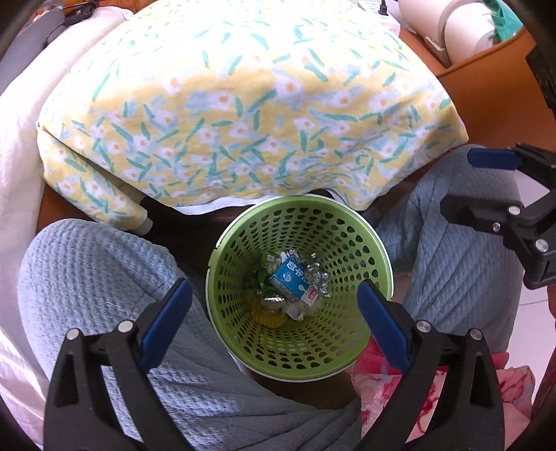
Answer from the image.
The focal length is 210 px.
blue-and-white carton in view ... yes
